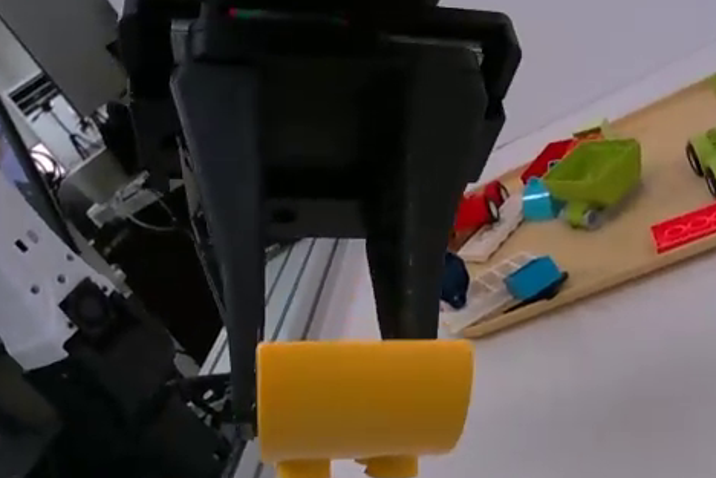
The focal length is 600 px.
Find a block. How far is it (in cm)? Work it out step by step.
Pixel: (363, 399)
Opposite edges: (257, 413), (467, 410)
Span in the image = √((467 - 257)² + (413 - 410)²) = 210 px
Real span ≈ 3.1 cm
Depth = focal length × real span / span in the image = 600 × 3.1 / 210 = 8.9 cm
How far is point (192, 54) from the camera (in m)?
0.14
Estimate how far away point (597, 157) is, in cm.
52.1
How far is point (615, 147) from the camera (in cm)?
51.1
